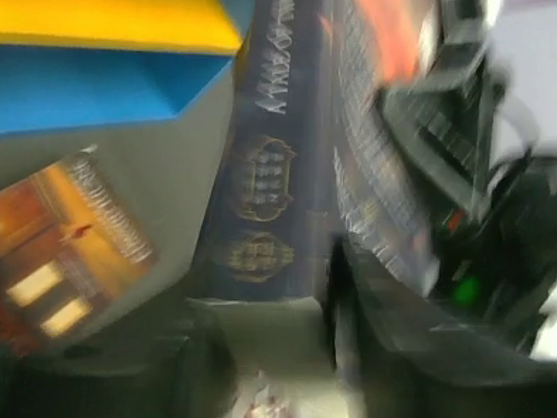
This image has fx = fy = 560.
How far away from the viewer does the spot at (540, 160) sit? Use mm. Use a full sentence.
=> Seen from the camera, the spot at (540, 160) lies at a depth of 320 mm.
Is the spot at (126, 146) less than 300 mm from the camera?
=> No.
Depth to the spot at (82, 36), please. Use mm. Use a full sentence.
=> The estimated depth of the spot at (82, 36) from the camera is 426 mm.
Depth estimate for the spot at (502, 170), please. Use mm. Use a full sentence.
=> The spot at (502, 170) appears at a camera distance of 329 mm.
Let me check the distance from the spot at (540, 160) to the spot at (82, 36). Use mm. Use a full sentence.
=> Measured point to point, the spot at (540, 160) and the spot at (82, 36) are 342 mm apart.
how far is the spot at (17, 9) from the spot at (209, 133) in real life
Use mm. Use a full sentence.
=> As the crow flies, the spot at (209, 133) to the spot at (17, 9) is 337 mm.
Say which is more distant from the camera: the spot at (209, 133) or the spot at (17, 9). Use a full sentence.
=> For the spot at (209, 133) versus the spot at (17, 9), the deeper object is the spot at (209, 133).
